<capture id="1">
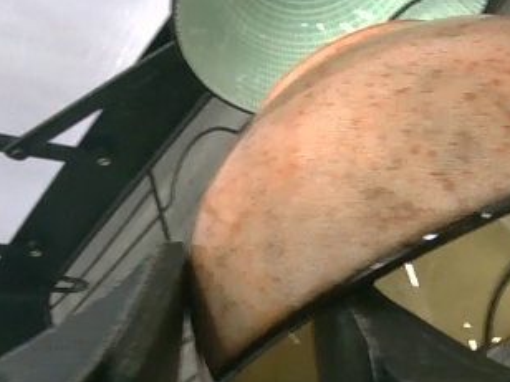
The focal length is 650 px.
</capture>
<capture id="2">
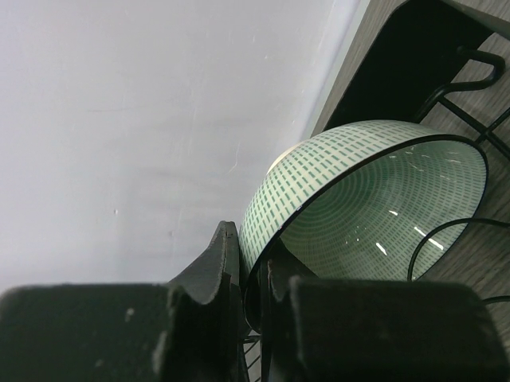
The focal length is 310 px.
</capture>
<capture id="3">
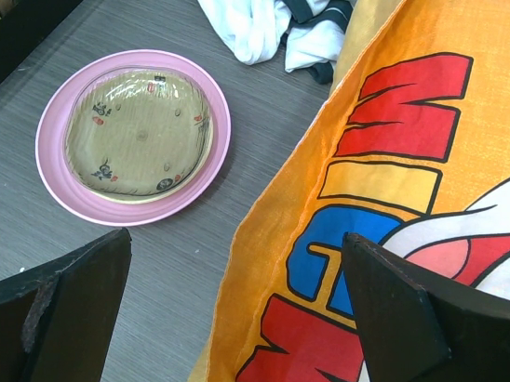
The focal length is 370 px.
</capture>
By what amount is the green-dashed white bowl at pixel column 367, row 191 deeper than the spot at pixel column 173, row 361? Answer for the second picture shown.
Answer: That's about 13.5cm.
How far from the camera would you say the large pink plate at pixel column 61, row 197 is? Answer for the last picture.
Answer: The camera is 34.0cm from the large pink plate at pixel column 61, row 197.
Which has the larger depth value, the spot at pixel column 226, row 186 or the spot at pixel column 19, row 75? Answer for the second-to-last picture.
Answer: The spot at pixel column 226, row 186 is further.
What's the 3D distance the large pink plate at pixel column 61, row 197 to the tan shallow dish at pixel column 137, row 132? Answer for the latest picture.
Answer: Best guess: 10.0cm.
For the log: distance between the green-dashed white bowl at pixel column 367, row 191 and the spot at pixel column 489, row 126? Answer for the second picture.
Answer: Estimated: 6.3cm.
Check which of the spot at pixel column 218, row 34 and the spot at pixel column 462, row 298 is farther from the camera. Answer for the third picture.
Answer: The spot at pixel column 218, row 34 sits farther back.
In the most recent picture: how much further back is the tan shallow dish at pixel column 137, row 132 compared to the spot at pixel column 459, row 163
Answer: The tan shallow dish at pixel column 137, row 132 is farther by 18.1cm.
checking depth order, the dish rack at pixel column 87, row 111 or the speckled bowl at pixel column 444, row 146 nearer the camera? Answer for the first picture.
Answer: The speckled bowl is nearer the lens.
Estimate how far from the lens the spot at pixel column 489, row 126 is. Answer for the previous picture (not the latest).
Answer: I'd estimate 14.5cm.
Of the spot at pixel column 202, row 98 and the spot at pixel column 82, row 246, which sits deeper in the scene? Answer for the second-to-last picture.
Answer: The spot at pixel column 82, row 246 is further.
